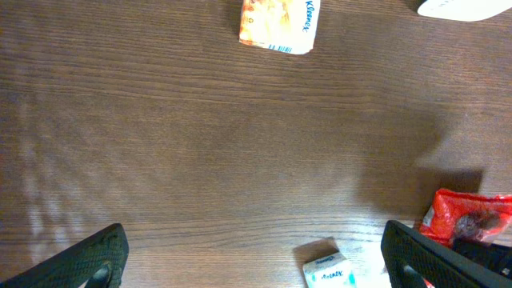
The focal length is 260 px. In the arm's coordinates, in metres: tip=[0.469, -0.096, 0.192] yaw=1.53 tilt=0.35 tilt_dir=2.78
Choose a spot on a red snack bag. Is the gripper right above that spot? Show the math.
Red snack bag: pixel (468, 216)
Spot straight below the gripper: (234, 153)
Gap right in the picture ≈ 0.269 m
Gap up in the picture ≈ -0.070 m
Picture right, in the arm's axes = (cos(yaw), sin(yaw)) = (cos(1.53), sin(1.53)) = (0.041, 0.999)
Picture up, in the arm's axes = (-sin(yaw), cos(yaw)) = (-0.999, 0.041)
Move = gap right × picture right + gap up × picture up = 0.269 × (0.041, 0.999) + (-0.070) × (-0.999, 0.041) = (0.081, 0.266) m
Goal = tip + move = (0.469, -0.096) + (0.081, 0.266) = (0.550, 0.170) m
Length of the move = √(0.081² + 0.266²) = 0.278 m
Lined up (within 0.02 m)? 0.278 ≥ 0.02, so no
